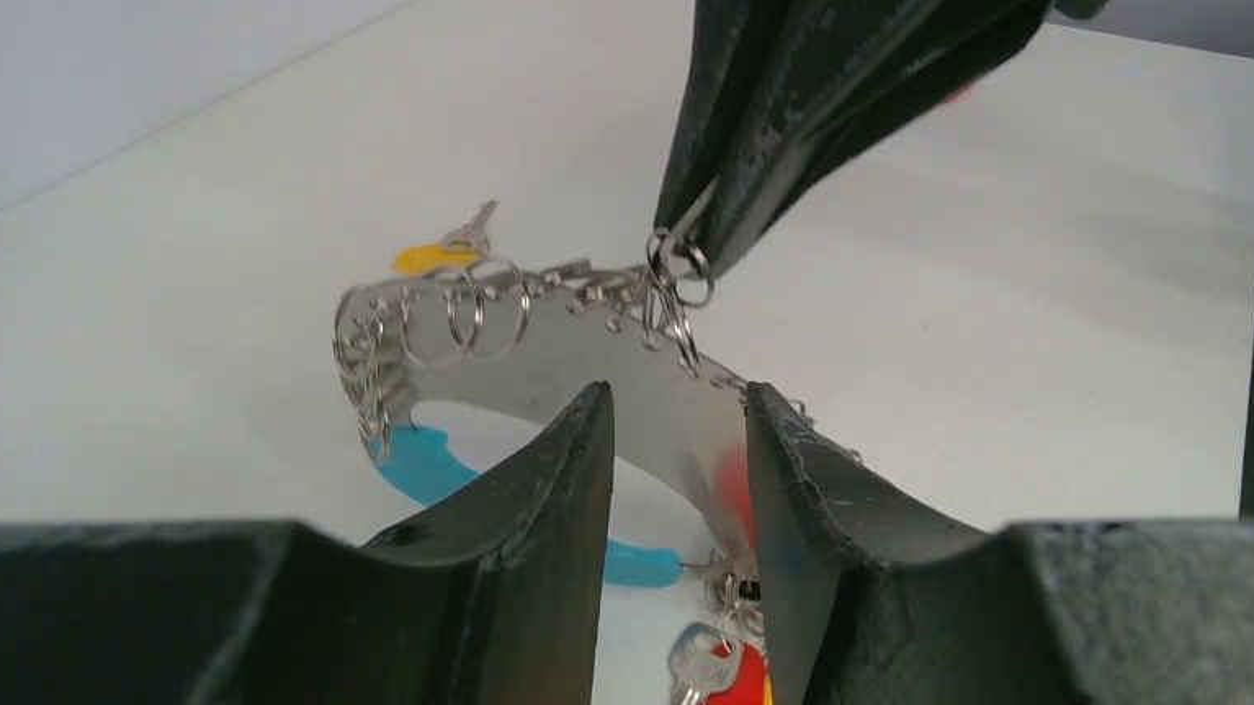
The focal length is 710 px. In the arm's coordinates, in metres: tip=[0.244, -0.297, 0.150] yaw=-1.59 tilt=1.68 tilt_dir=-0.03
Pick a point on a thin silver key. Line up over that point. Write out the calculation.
Thin silver key: at (705, 671)
Spot straight below the gripper: (705, 650)
Offset right in the picture ≈ 0.000 m
Offset up in the picture ≈ -0.007 m
Picture right, in the arm's axes = (cos(yaw), sin(yaw)) = (cos(-1.59), sin(-1.59)) = (-0.019, -1.000)
Picture up, in the arm's axes = (-sin(yaw), cos(yaw)) = (1.000, -0.019)
Move = offset right × picture right + offset up × picture up = 0.000 × (-0.019, -1.000) + (-0.007) × (1.000, -0.019) = (-0.007, 0.000) m
Goal = tip + move = (0.244, -0.297) + (-0.007, 0.000) = (0.237, -0.297) m
Length of the move = √((-0.007)² + 0.000²) = 0.007 m
Lined up before moving (within 0.02 m)? 0.007 < 0.02, so yes
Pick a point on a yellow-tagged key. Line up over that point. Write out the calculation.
Yellow-tagged key: at (465, 246)
Spot straight below the gripper: (705, 650)
Offset right in the picture ≈ -0.131 m
Offset up in the picture ≈ 0.224 m
Picture right, in the arm's axes = (cos(yaw), sin(yaw)) = (cos(-1.59), sin(-1.59)) = (-0.019, -1.000)
Picture up, in the arm's axes = (-sin(yaw), cos(yaw)) = (1.000, -0.019)
Move = offset right × picture right + offset up × picture up = -0.131 × (-0.019, -1.000) + 0.224 × (1.000, -0.019) = (0.226, 0.127) m
Goal = tip + move = (0.244, -0.297) + (0.226, 0.127) = (0.470, -0.170) m
Length of the move = √(0.226² + 0.127²) = 0.259 m
Lined up before moving (within 0.02 m)? 0.259 ≥ 0.02, so no
